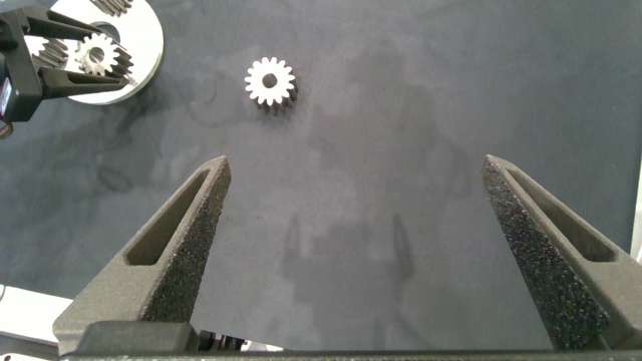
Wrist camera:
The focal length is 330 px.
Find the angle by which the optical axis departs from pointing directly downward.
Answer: 7 deg
